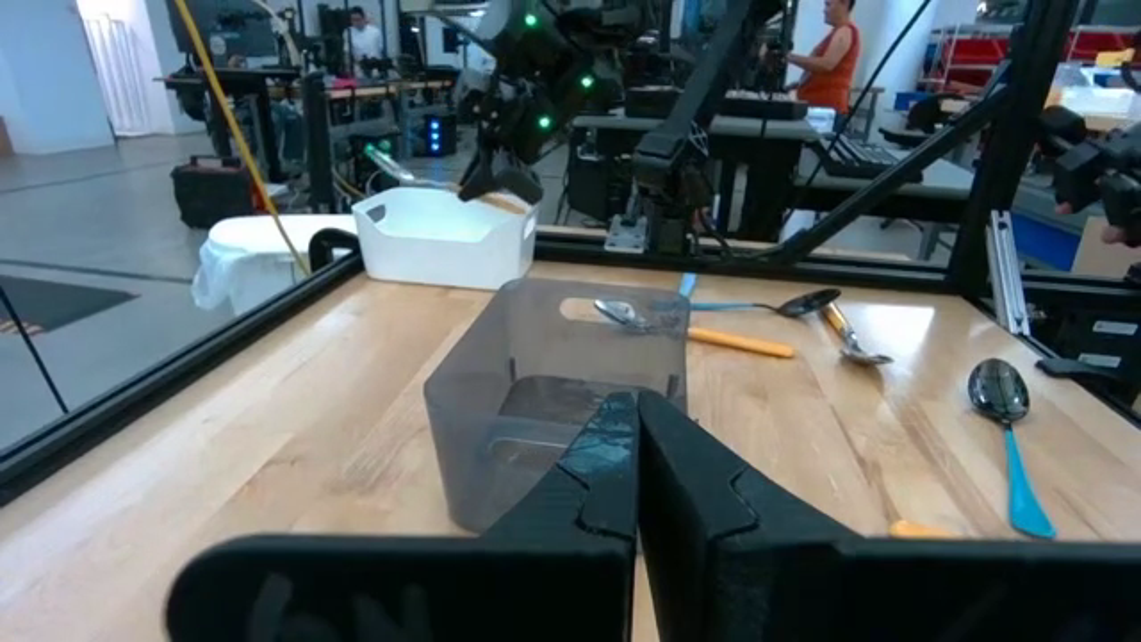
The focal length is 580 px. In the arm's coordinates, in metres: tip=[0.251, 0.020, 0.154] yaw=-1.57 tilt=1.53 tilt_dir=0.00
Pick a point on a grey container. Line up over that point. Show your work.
Grey container: pixel (555, 402)
Going straight down, the gripper lands: below the image
Offset right in the image ≈ -0.021 m
Offset up in the image ≈ 0.294 m
Image right, in the arm's axes = (cos(yaw), sin(yaw)) = (cos(-1.57), sin(-1.57)) = (0.001, -1.000)
Image up, in the arm's axes = (-sin(yaw), cos(yaw)) = (1.000, 0.001)
Move = offset right × image right + offset up × image up = -0.021 × (0.001, -1.000) + 0.294 × (1.000, 0.001) = (0.294, 0.021) m
Goal = tip + move = (0.251, 0.020) + (0.294, 0.021) = (0.545, 0.041) m
Length of the move = √(0.294² + 0.021²) = 0.295 m
Lined up already (within 0.02 m)? 0.295 ≥ 0.02, so no
